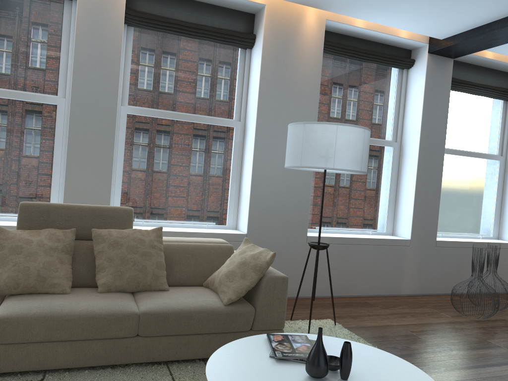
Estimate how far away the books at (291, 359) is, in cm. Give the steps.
Edge pixels: (269, 355), (315, 341)
True size ≈ 24.3 cm
Size in the image = √((315 − 269)² + (355 − 341)²) = 48 px
Focal length ≈ 440 px
Depth = focal length × true size ÷ size in the image = 440 × 24.3 ÷ 48 = 222.8 cm
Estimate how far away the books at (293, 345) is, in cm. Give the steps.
Edge pixels: (267, 338), (315, 341)
True size ≈ 23.8 cm
Size in the image = √((315 − 267)² + (341 − 338)²) = 48 px
Depth = focal length × true size ÷ size in the image = 440 × 23.8 ÷ 48 = 218.2 cm
